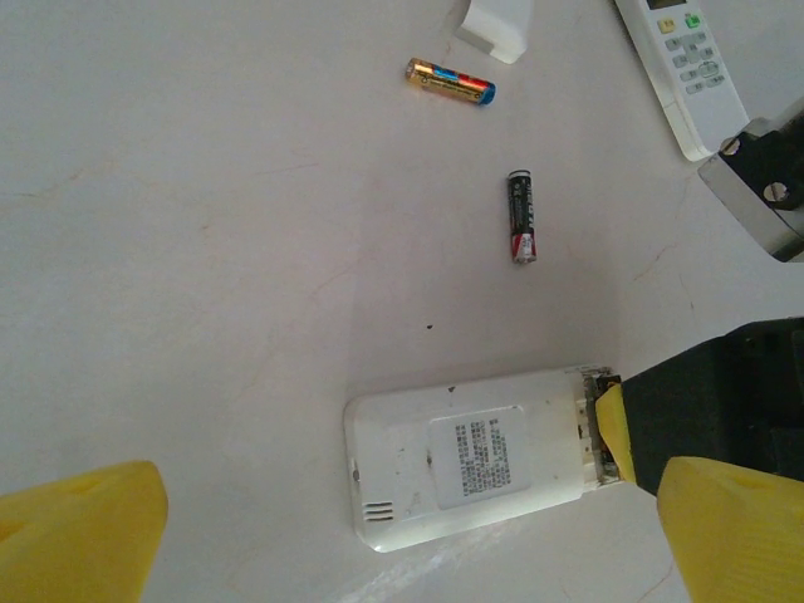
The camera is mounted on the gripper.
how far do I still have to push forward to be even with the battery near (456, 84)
17.1 cm more.
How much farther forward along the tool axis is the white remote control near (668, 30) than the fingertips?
The white remote control near (668, 30) is 24.8 cm ahead.
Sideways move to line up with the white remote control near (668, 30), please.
Best guess: 14.8 cm to the right.
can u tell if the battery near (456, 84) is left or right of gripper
My answer: right.
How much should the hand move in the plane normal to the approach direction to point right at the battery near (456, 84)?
The in-plane displacement from the gripper axis to the battery near (456, 84) amounts to 2.1 cm to the right and 6.4 cm up.
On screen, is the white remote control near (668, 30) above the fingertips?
Yes.
